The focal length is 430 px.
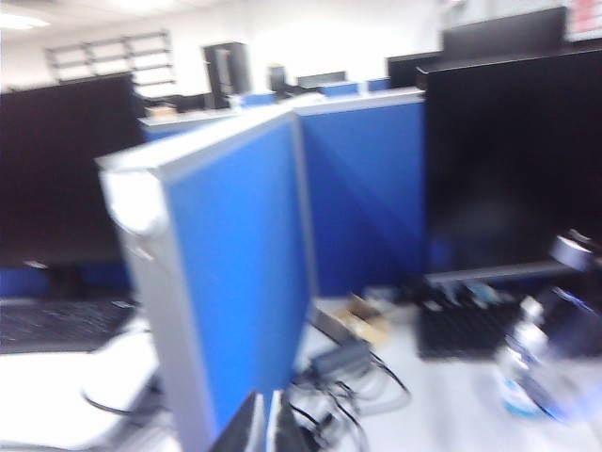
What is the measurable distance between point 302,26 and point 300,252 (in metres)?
3.746

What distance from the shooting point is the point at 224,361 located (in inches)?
17.36

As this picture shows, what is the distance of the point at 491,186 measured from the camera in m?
0.700

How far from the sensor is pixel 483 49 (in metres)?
1.095

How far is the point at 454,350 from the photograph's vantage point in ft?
2.458

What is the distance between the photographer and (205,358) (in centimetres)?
39.4

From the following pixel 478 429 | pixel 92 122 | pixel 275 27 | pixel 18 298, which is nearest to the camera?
pixel 478 429

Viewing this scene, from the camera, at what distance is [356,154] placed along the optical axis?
89.0 centimetres

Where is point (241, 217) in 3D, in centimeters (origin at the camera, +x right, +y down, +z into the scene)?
(-8.1, -1.2, 50.9)

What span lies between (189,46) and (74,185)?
12.606ft

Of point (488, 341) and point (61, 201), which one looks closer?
point (488, 341)

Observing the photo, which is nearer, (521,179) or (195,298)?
(195,298)

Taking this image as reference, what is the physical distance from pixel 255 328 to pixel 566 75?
58.6 cm

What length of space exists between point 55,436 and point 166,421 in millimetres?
153

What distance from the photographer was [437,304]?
873mm

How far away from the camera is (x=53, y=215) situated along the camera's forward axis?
2.848 ft

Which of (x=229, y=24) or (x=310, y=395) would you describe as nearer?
(x=310, y=395)

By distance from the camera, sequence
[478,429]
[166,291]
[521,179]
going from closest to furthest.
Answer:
[166,291] → [478,429] → [521,179]

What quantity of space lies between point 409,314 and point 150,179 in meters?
0.685

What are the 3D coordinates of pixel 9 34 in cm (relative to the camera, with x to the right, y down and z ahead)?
(-301.9, -194.4, 428.6)

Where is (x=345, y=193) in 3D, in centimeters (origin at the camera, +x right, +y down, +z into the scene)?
(7.9, -7.3, 92.1)

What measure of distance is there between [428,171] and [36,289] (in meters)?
0.972

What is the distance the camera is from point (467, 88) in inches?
25.61
